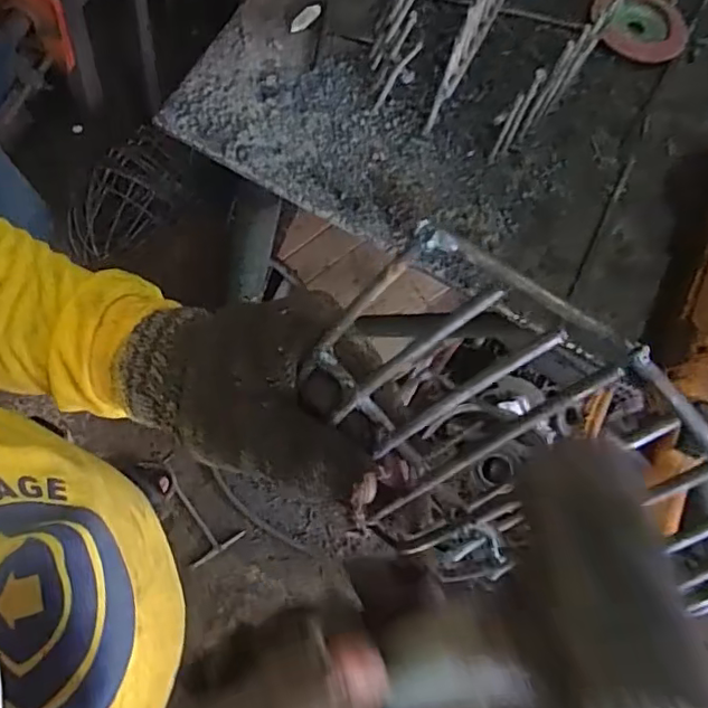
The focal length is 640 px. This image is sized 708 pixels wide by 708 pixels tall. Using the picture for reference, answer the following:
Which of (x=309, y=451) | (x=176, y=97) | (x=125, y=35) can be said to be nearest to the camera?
(x=309, y=451)

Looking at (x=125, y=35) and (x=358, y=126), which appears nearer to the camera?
(x=358, y=126)

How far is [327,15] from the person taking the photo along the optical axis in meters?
0.606

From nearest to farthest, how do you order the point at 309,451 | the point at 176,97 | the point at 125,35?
1. the point at 309,451
2. the point at 176,97
3. the point at 125,35

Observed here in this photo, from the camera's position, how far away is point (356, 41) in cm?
60.4

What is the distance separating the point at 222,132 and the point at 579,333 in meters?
0.406

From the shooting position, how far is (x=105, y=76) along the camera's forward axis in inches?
56.98

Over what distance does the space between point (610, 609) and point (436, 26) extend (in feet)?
1.987

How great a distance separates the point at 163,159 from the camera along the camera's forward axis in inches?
55.56

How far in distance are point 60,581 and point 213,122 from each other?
0.395m

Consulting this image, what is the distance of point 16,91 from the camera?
44.47 inches

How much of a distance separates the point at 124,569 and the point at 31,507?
0.206 ft

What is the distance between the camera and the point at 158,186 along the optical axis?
4.716ft

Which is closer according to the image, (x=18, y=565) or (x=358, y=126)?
(x=18, y=565)

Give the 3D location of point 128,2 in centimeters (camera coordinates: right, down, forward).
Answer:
(-48.8, -73.3, 133.3)

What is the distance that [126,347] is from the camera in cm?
28.7

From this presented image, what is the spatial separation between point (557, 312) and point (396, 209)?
0.348 m

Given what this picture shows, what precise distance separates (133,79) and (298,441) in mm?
1473

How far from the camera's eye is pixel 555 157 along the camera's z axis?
1.994 ft

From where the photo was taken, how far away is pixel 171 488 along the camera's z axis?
1.262 m

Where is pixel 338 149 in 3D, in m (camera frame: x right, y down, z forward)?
(-0.020, -0.170, 0.557)

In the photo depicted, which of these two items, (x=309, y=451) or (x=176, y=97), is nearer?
(x=309, y=451)

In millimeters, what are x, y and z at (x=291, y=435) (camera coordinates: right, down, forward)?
(-27, 33, 252)
